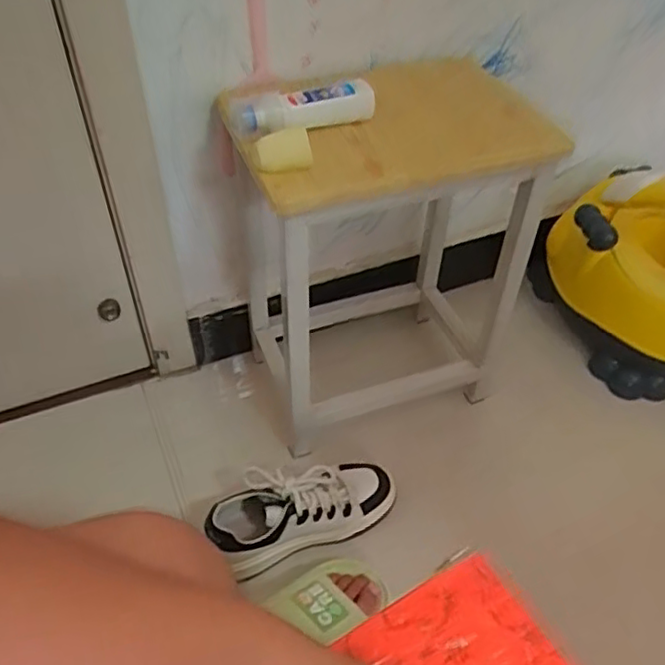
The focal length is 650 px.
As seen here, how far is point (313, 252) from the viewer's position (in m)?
0.934

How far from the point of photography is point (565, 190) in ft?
3.655

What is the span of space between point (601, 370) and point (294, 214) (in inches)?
24.39

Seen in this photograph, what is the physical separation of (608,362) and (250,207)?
59.1 cm

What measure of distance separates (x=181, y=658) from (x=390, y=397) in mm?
686

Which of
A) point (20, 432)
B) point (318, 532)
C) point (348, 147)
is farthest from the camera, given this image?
point (20, 432)

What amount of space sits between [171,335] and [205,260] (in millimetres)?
144

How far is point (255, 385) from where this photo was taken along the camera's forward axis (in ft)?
3.356

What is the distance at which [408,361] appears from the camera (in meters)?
1.131

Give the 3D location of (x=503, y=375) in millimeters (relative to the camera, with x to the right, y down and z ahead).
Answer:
(260, 66, 985)

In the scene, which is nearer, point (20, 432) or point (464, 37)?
point (464, 37)

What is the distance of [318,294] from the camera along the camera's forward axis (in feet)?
3.357

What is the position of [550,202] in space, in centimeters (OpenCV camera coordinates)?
(37.6, -22.4, 111.7)

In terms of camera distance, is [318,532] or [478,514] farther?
[478,514]

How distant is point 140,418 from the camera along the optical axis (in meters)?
1.016

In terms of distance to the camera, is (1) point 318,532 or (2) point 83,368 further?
(2) point 83,368

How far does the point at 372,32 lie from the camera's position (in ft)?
2.544

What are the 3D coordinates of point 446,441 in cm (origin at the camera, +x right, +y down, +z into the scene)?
(17.6, 16.8, 99.7)

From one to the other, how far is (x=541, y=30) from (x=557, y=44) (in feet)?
0.121

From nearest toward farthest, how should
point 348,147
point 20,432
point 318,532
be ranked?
point 348,147 < point 318,532 < point 20,432

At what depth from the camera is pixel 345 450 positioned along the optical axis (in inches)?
37.33

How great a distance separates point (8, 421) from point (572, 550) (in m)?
0.887

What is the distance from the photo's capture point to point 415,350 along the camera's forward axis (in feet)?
3.673
